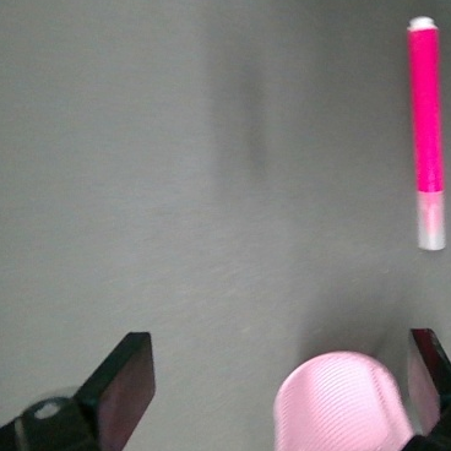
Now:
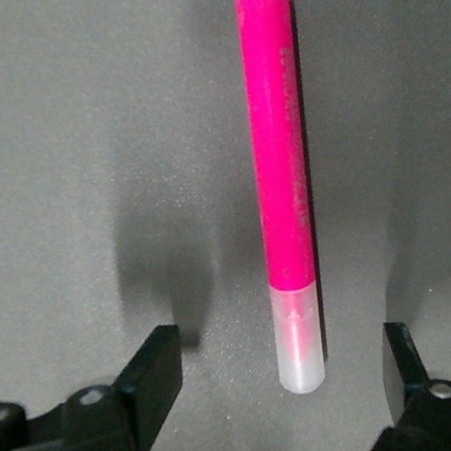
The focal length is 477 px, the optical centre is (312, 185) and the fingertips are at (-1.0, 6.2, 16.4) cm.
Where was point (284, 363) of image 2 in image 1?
[422, 234]
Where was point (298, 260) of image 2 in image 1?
[436, 175]
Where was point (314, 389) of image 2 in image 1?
[441, 248]
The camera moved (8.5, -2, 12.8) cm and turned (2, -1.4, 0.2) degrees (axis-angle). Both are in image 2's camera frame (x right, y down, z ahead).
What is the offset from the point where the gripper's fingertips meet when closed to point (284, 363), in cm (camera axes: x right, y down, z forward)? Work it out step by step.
In image 1: (422, 234)
Lens distortion: small
Without the rotation = (422, 234) rotated by (-2, 1.4, -0.2) degrees = (435, 251)
Shift in x = 435 - 284 = 151 px
Pixels from centre = 435 - 312 = 123 px
Depth = (focal length * move right - pixels from centre * move ahead) / shift = (477 * 8.5 - 123 * 12.8) / 151 = (4054.5 - 1574.4) / 151 = 2480.1 / 151 = 16.4 cm
Right of the camera = (x - centre x) * depth / focal length = (284 - 312) * 16.4 / 477 = -1.0 cm
Down from the camera = (y - centre y) * depth / focal length = (363 - 185) * 16.4 / 477 = 6.1 cm
From the fingertips = (right, down, depth) - fingertips = (-1.0, 6.1, 16.4) - (-1.0, 6.2, 16.4) = (0.0, -0.1, 0.0) cm
Between the fingers? yes
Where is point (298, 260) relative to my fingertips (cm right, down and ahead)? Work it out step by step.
In image 1: (436, 175)
Lens distortion: small
Without the rotation = (436, 175) rotated by (-2, 1.4, -0.2) degrees = (449, 191)
Shift in x = 449 - 298 = 151 px
Pixels from centre = 449 - 312 = 137 px
Depth = (focal length * move right - pixels from centre * move ahead) / shift = (477 * 8.5 - 137 * 12.8) / 151 = (4054.5 - 1753.6) / 151 = 2300.9 / 151 = 15.2 cm
Right of the camera = (x - centre x) * depth / focal length = (298 - 312) * 15.2 / 477 = -0.4 cm
Down from the camera = (y - centre y) * depth / focal length = (260 - 185) * 15.2 / 477 = 2.4 cm
From the fingertips = (right, down, depth) - fingertips = (-0.4, 2.4, 15.2) - (-1.0, 6.2, 16.4) = (0.6, -3.8, -1.2) cm
Between the fingers? no
